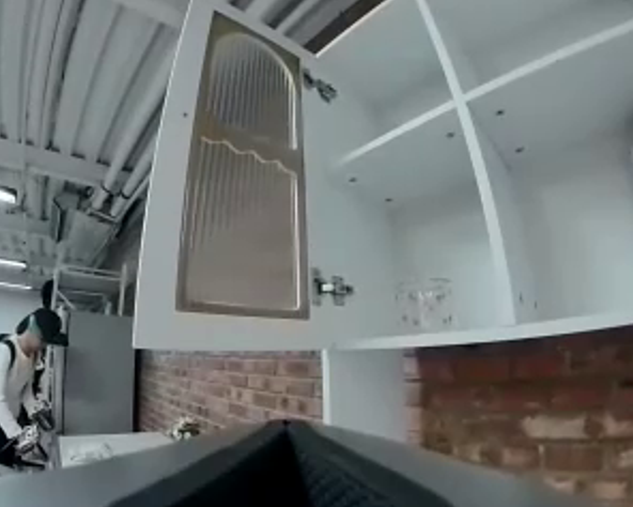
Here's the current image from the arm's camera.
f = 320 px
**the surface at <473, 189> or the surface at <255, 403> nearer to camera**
surface at <473, 189>

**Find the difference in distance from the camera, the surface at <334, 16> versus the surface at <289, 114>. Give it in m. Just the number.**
0.63

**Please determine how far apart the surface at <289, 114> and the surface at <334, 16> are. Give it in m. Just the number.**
1.00

